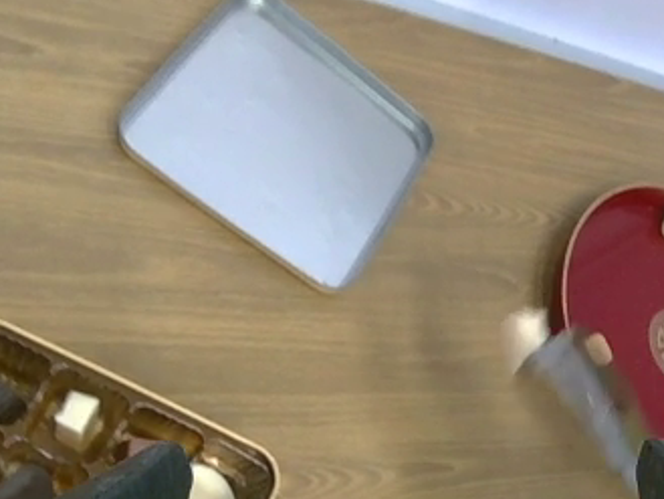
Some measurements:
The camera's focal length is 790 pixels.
The span of the silver square tray from edge to edge is 19cm.
The distance of the white sweet at column 77, row 419 from the silver square tray at column 261, row 118 is about 27cm.
From where the picture was taken, the silver square tray is about 57cm away.
